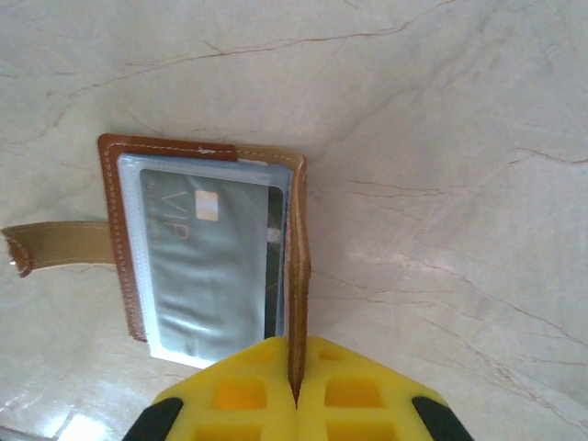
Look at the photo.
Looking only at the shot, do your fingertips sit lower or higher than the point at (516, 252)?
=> lower
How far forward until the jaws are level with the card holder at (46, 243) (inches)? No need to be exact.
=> 3 inches
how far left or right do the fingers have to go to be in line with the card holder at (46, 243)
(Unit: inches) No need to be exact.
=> left 4 inches
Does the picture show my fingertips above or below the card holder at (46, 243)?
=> below
